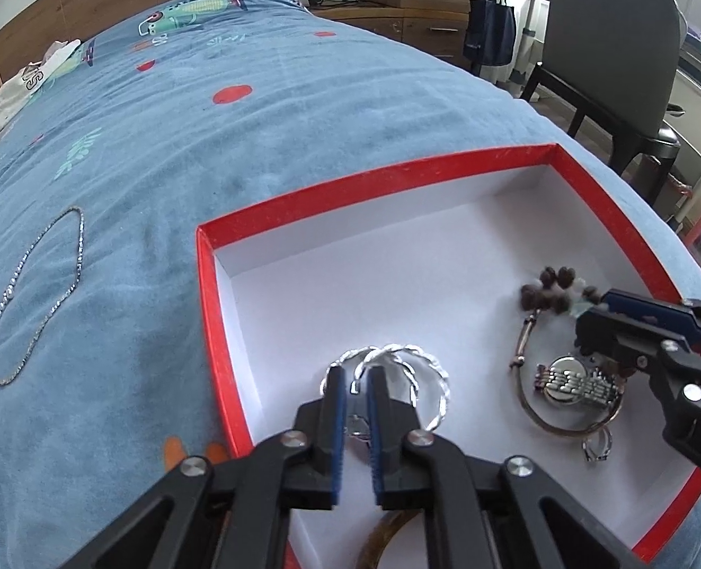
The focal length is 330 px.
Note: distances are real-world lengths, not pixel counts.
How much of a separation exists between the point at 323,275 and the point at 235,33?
0.685 meters

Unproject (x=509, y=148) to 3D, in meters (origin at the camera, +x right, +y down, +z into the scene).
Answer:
(0.085, -0.073, 0.149)

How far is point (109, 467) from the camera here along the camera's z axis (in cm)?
9.6

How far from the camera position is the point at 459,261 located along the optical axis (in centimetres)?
15.5

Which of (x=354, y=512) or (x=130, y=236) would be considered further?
(x=130, y=236)

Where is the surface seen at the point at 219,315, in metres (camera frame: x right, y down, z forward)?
(-0.050, 0.011, 0.116)

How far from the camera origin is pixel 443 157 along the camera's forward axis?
142mm

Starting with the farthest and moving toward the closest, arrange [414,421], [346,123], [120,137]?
1. [120,137]
2. [346,123]
3. [414,421]

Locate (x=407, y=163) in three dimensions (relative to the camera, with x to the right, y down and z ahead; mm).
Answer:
(26, -55, 139)

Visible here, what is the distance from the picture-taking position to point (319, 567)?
0.086 meters

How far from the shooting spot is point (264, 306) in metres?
0.145

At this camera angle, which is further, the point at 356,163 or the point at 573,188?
the point at 356,163

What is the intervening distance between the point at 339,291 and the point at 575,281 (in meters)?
0.118

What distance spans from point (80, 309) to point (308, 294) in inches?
5.44

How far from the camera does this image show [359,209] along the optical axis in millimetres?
150

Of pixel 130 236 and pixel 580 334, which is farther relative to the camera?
pixel 130 236

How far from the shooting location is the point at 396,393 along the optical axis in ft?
0.406

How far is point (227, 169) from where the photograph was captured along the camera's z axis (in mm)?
203

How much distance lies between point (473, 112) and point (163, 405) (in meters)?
0.306

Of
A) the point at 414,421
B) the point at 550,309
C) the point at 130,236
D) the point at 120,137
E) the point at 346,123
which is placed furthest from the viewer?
the point at 120,137

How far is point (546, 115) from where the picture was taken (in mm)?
1326

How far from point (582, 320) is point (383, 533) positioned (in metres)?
0.117

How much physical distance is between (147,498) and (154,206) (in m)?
0.192
